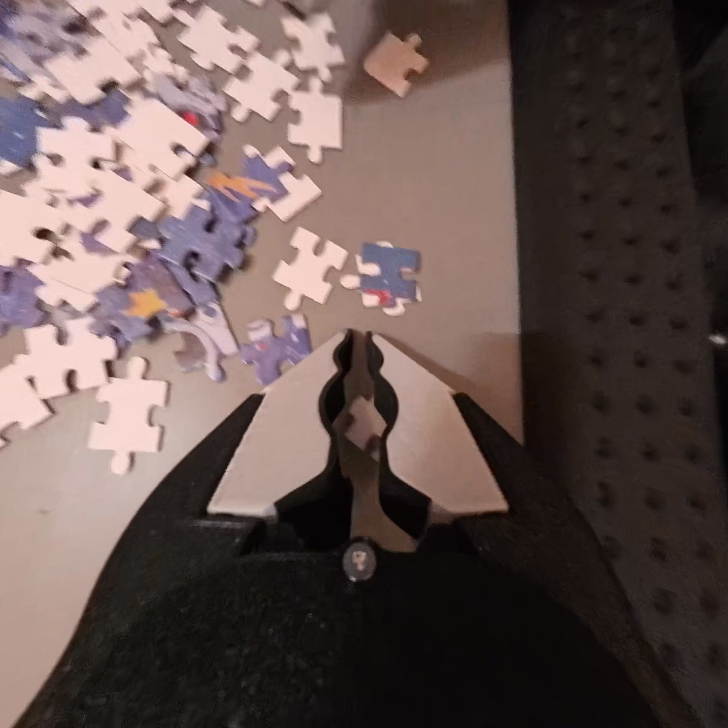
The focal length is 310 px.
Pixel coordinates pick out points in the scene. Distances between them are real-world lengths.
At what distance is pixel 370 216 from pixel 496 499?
150mm

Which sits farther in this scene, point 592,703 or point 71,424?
point 71,424

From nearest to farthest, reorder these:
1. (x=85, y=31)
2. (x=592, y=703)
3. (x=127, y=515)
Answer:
(x=592, y=703)
(x=127, y=515)
(x=85, y=31)

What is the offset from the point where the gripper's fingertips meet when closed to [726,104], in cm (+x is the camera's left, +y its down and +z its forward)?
(-19.0, -12.2, 0.7)

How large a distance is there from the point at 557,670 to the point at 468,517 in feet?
0.079

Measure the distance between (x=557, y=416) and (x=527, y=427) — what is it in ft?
0.051

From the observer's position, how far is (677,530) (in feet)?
0.462

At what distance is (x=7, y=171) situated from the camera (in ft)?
0.471

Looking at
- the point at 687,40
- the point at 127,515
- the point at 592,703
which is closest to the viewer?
the point at 592,703

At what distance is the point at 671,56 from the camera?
18.1 centimetres

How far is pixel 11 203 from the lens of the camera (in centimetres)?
14.1

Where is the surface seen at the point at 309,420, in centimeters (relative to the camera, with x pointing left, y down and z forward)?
(1.5, 1.6, 8.5)

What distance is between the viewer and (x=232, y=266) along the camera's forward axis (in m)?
0.149

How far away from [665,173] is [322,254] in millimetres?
195

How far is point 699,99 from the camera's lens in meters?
0.172

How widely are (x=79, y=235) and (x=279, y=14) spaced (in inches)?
6.47

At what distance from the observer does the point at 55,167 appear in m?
0.145

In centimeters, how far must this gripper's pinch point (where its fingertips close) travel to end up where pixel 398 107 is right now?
13.7

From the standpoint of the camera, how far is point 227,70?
0.536 ft

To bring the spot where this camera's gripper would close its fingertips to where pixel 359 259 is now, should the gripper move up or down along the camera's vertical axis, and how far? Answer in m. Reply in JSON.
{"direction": "up", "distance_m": 0.040}

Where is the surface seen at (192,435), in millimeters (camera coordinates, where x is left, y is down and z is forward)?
(79, 33, 140)

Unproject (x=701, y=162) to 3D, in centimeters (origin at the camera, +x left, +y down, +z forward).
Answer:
(-19.1, -11.4, 17.3)

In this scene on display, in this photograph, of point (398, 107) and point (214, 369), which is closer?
point (214, 369)

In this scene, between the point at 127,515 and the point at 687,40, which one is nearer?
the point at 127,515

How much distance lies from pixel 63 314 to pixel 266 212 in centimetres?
10.5

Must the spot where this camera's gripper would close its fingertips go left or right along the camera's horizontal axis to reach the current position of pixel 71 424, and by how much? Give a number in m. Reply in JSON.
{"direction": "left", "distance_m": 0.129}

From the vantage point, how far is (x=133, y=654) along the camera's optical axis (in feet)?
0.137
